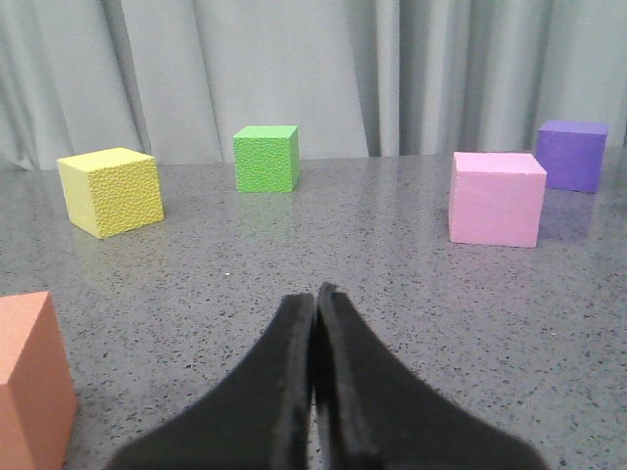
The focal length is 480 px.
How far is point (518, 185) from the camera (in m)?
0.35
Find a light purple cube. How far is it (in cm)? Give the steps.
Location: (571, 146)
Edges: (565, 189), (574, 121)
Apparent size = √((574 − 565)² + (189 − 121)²) = 69 px
Real size ≈ 7.3 cm
Distance from the camera = focal length × real size / apparent size = 480 × 7.3 / 69 = 50.8 cm
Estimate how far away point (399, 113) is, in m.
0.66
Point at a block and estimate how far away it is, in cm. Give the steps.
Location: (112, 193)
Edges: (66, 201), (159, 183)
Apparent size = √((159 − 66)² + (201 − 183)²) = 95 px
Real size ≈ 8.3 cm
Distance from the camera = focal length × real size / apparent size = 480 × 8.3 / 95 = 41.9 cm
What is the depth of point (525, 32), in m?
0.61
